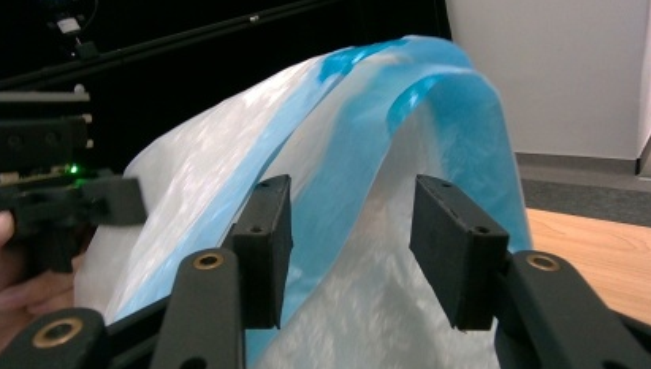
The real-world distance between the spot at pixel column 40, row 124 and the spot at pixel column 418, row 19 is approximately 62.7 inches.
Measured from the camera, the farther of the spot at pixel column 593, row 132 and the spot at pixel column 30, row 79 is the spot at pixel column 593, row 132.
The spot at pixel column 40, row 124 sits 8.0 inches from the camera.
The real-world distance between the spot at pixel column 38, row 300 and the spot at pixel column 531, row 106 is approximately 73.8 inches.
The distance separating the spot at pixel column 593, row 132 and the spot at pixel column 129, row 138 is roughly 72.4 inches.
The camera sees the spot at pixel column 38, row 300 at a depth of 7.9 inches.
The depth of the spot at pixel column 129, row 138 is 40.3 inches.
